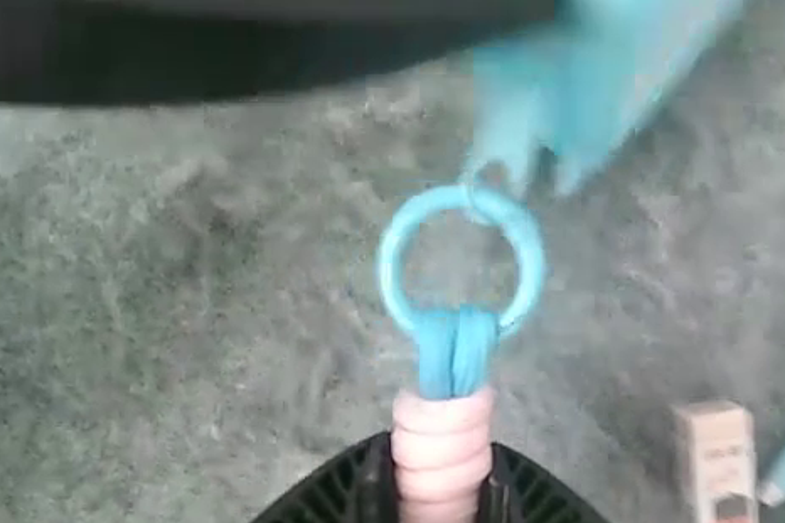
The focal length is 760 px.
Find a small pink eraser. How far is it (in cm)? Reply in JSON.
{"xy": [715, 432], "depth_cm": 20.1}
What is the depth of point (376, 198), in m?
0.20
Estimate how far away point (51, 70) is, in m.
0.07
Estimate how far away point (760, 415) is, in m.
0.22
